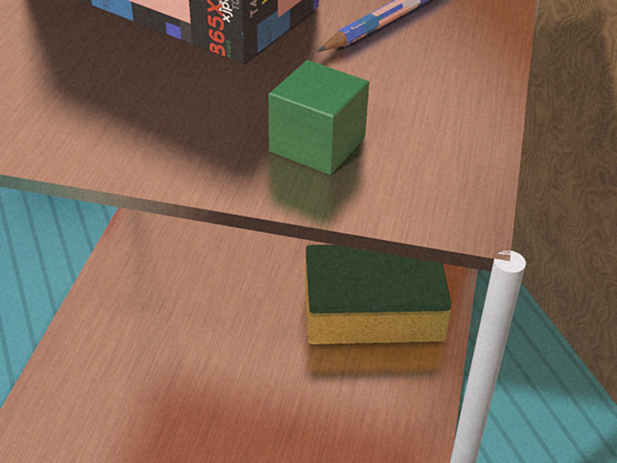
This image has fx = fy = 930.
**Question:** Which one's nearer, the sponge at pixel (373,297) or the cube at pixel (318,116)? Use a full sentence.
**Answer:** Of the sponge at pixel (373,297) and the cube at pixel (318,116), the lower depth value goes to the cube.

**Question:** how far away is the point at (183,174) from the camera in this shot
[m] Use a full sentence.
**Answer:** By my estimate, the point at (183,174) is 0.354 m from the camera.

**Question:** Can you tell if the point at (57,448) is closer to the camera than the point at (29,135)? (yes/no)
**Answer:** no

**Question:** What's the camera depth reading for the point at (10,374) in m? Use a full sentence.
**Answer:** The z-distance from the camera to the point at (10,374) is 0.586 m.

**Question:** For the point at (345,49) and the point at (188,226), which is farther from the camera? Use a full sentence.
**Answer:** Of the point at (345,49) and the point at (188,226), the more remote from the camera is the point at (188,226).

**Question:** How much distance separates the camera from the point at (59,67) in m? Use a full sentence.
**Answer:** The picture puts the point at (59,67) at a depth of 0.406 m.

